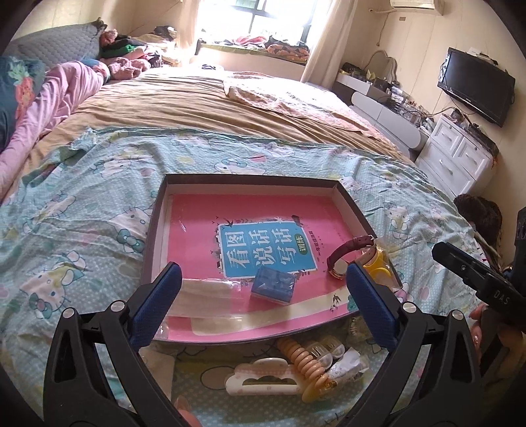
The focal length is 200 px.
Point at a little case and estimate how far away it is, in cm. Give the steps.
Pixel: (274, 285)
Opposite edges: (269, 300), (278, 270)
Size in pixels = sqrt((278 - 269)^2 + (300 - 270)^2) = 31 px
Real size: about 3.4 cm
Depth = focal length * real size / size in pixels = 200 * 3.4 / 31 = 21.9 cm
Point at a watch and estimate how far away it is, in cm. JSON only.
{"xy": [343, 251], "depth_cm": 22.4}
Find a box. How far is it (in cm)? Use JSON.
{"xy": [154, 226], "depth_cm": 21.4}
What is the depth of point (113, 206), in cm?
25.1
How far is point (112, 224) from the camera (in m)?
0.222
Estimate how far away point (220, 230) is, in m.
0.269
